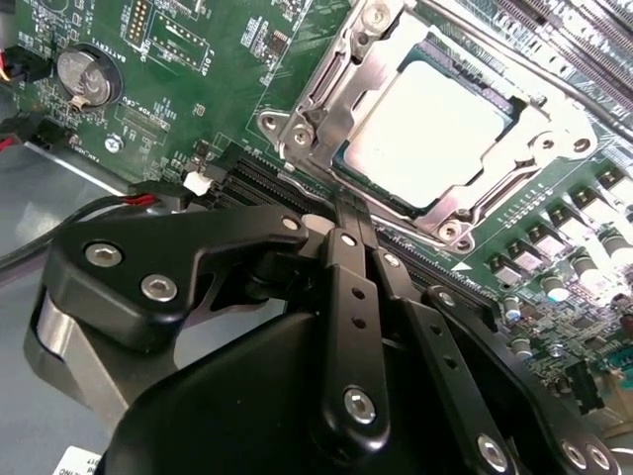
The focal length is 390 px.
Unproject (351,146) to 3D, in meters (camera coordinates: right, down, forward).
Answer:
(0.013, -0.031, 0.138)

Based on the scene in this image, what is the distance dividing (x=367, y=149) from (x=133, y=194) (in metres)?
0.091

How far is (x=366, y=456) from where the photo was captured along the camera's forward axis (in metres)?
0.060

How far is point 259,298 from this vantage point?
11.3 centimetres

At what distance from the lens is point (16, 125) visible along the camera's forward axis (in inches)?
5.74

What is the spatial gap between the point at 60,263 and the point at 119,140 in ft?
0.362

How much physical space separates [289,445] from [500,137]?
0.114 metres

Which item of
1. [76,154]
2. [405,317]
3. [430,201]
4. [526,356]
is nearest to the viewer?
[405,317]

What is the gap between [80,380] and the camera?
0.070 metres

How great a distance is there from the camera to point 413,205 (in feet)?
0.486

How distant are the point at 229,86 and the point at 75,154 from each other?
3.20 inches

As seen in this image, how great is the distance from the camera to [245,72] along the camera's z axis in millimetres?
136

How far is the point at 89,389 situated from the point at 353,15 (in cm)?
11.7

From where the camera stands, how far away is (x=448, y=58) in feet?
0.390

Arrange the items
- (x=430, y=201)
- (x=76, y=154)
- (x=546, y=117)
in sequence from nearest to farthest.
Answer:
1. (x=546, y=117)
2. (x=430, y=201)
3. (x=76, y=154)

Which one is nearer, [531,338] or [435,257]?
[435,257]

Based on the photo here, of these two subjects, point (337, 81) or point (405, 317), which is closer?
point (405, 317)

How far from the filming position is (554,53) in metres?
0.115

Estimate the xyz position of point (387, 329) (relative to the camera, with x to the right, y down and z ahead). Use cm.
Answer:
(1.9, 2.5, 10.4)

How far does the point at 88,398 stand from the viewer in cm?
6.8

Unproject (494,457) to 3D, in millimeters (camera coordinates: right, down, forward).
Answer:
(29, 36, 63)

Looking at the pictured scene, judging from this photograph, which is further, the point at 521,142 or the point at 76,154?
the point at 76,154

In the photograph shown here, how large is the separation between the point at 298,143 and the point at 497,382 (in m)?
0.098
